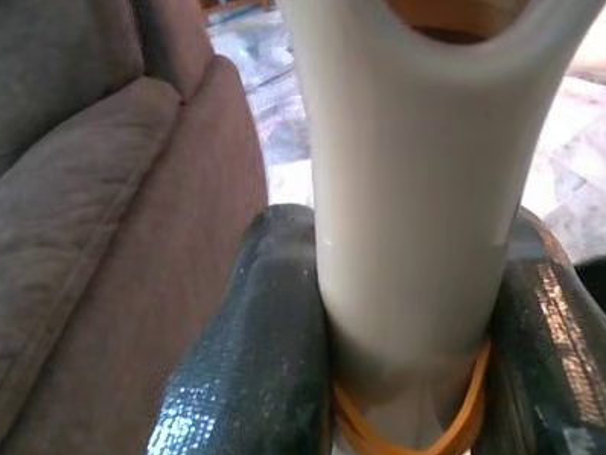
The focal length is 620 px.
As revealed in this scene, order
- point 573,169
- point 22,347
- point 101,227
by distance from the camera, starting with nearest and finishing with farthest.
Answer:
1. point 22,347
2. point 101,227
3. point 573,169

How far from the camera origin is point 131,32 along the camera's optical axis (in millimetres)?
938

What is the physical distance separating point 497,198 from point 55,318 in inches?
24.79

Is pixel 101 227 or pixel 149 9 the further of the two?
pixel 149 9

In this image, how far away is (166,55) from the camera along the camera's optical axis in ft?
3.264

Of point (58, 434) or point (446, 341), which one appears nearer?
point (446, 341)

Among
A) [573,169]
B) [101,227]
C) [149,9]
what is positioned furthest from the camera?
[573,169]

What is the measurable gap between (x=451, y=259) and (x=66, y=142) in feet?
2.809

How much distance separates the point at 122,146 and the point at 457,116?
2.712 feet

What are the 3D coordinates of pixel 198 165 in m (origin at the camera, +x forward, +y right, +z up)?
(0.977, -0.161, 0.098)

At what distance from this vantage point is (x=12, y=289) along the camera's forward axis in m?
0.618

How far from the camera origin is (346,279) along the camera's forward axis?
66mm

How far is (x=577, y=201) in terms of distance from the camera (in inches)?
48.29

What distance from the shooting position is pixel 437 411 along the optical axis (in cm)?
7.2

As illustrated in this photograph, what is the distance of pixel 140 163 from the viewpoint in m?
0.844

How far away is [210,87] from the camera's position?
1078 millimetres

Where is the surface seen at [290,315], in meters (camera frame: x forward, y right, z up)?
(0.066, -0.001, -0.009)

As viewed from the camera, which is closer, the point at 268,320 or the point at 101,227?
the point at 268,320

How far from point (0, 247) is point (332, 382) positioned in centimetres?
67.5

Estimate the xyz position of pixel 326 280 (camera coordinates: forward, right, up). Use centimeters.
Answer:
(6.9, 0.3, -0.6)

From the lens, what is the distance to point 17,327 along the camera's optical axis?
590mm

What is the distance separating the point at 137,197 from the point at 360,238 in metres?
0.802
